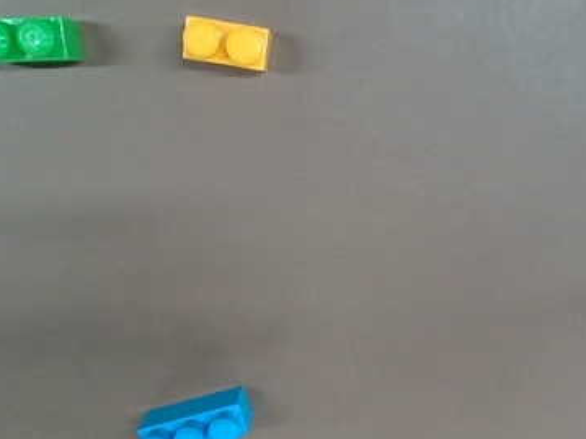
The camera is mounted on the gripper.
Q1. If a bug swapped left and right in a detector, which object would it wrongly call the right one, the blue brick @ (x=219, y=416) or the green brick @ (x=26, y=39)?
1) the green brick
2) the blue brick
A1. 1

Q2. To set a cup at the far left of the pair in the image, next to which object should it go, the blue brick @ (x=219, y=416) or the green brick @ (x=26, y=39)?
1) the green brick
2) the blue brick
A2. 1

